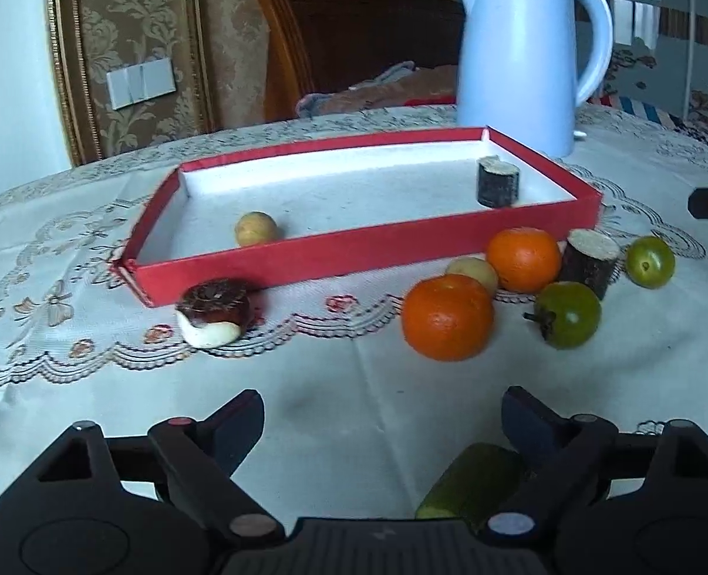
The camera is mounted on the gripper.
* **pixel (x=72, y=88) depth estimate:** 28.3 inches
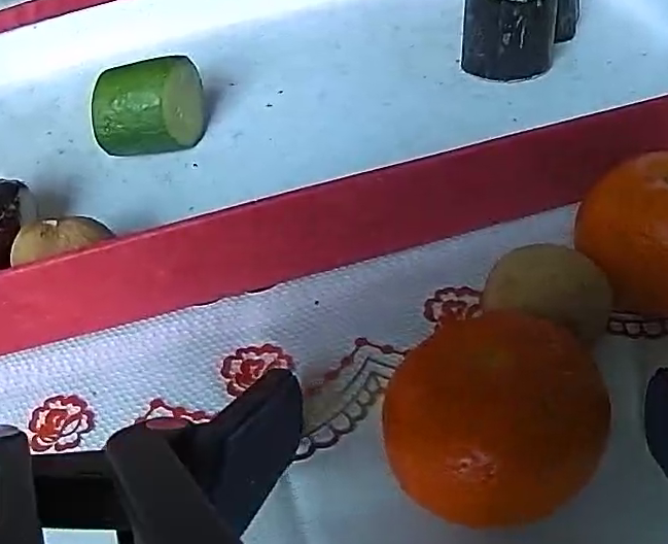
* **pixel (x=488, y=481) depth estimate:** 5.2 inches
